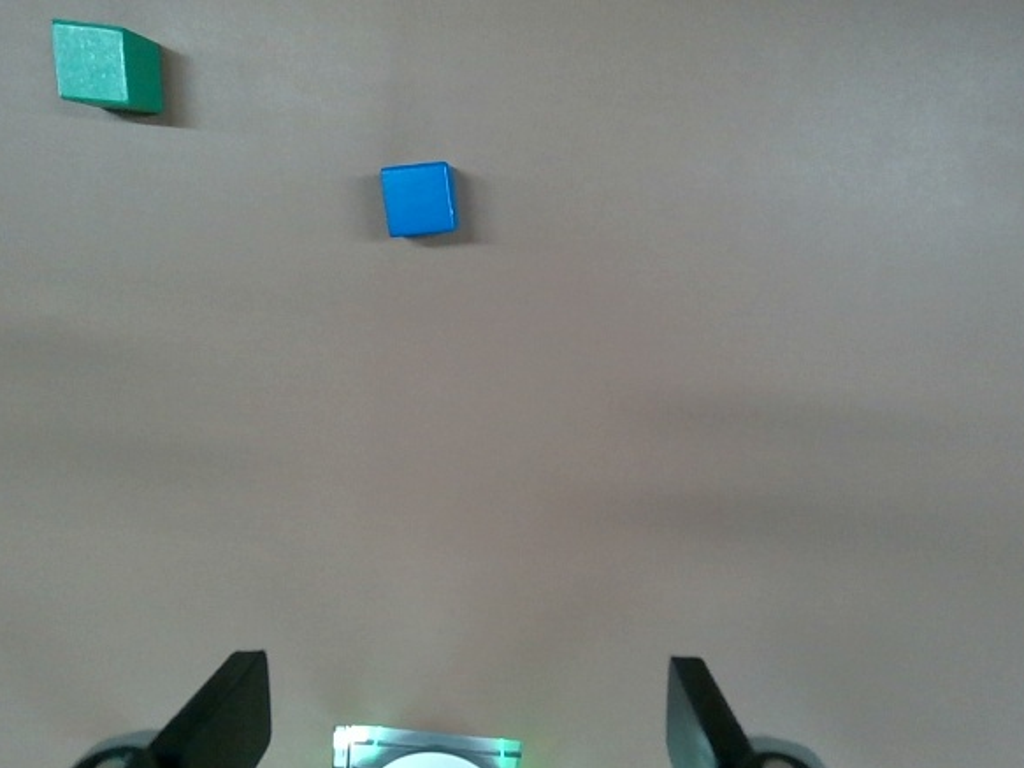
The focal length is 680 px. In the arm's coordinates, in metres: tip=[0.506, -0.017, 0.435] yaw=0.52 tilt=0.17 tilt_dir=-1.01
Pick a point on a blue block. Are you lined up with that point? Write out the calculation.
Blue block: pixel (420, 202)
Going straight down, the gripper lands at: (499, 352)
Error right in the picture ≈ -0.054 m
Error up in the picture ≈ 0.121 m
Picture right, in the arm's axes = (cos(yaw), sin(yaw)) = (cos(0.52), sin(0.52)) = (0.868, 0.497)
Picture up, in the arm's axes = (-sin(yaw), cos(yaw)) = (-0.497, 0.868)
Move = error right × picture right + error up × picture up = -0.054 × (0.868, 0.497) + 0.121 × (-0.497, 0.868) = (-0.107, 0.078) m
Goal = tip + move = (0.506, -0.017) + (-0.107, 0.078) = (0.399, 0.061) m
Length of the move = √((-0.107)² + 0.078²) = 0.132 m
Lined up (within 0.02 m)? 0.132 ≥ 0.02, so no
